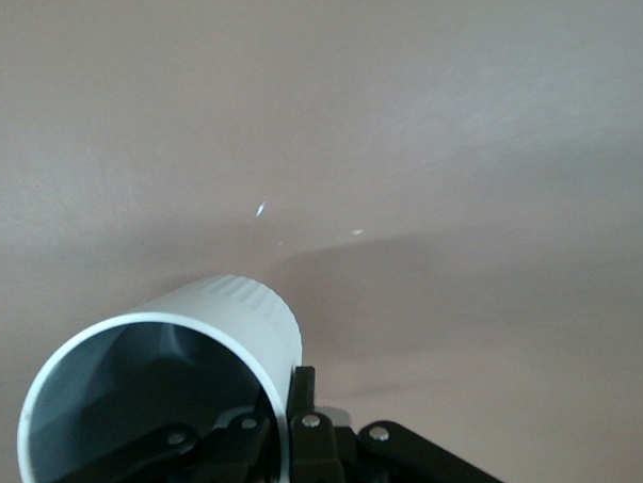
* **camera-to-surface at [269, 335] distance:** 156mm.
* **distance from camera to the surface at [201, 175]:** 265mm.
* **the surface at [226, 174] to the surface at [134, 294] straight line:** 104mm.
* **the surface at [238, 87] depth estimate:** 256mm.
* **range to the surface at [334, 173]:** 263mm.
